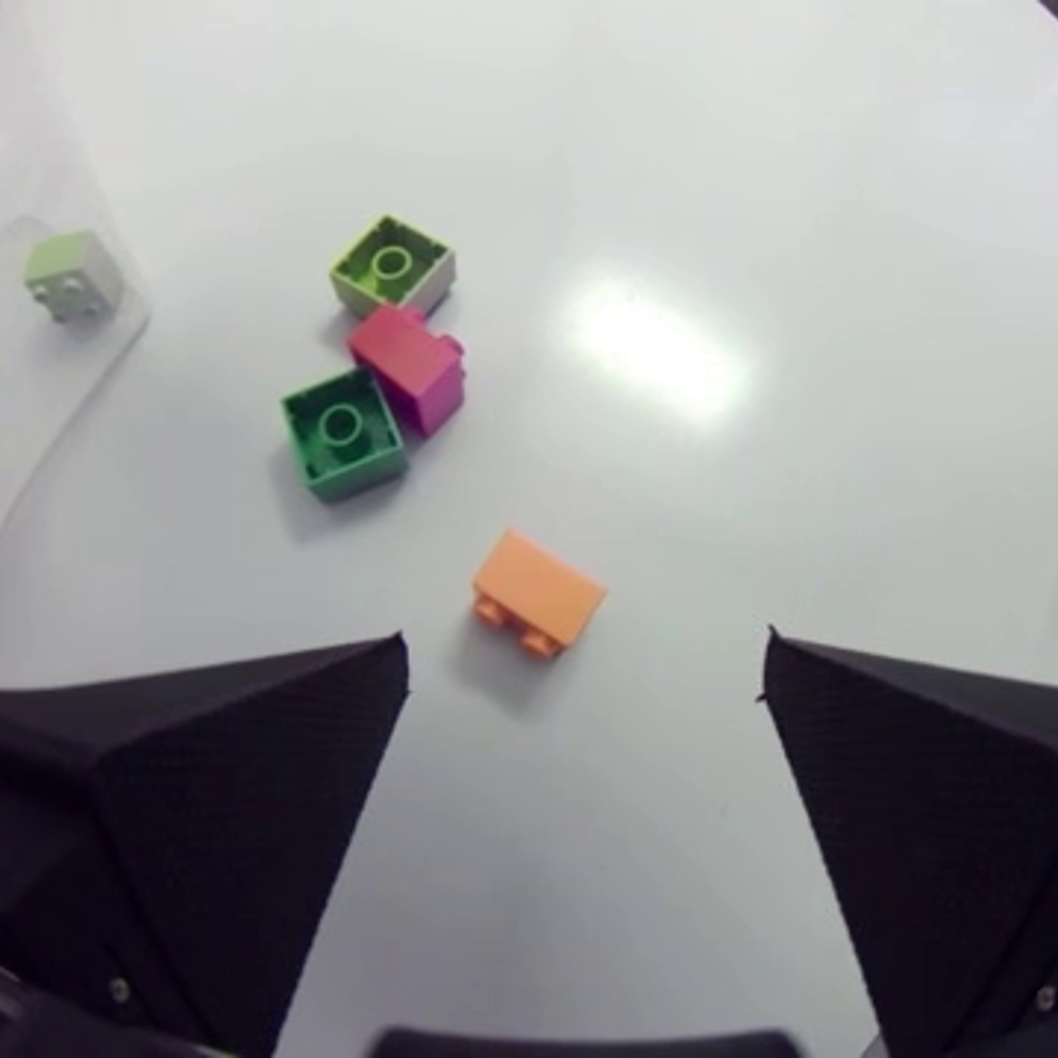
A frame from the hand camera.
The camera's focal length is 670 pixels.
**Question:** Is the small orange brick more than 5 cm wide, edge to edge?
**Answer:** No.

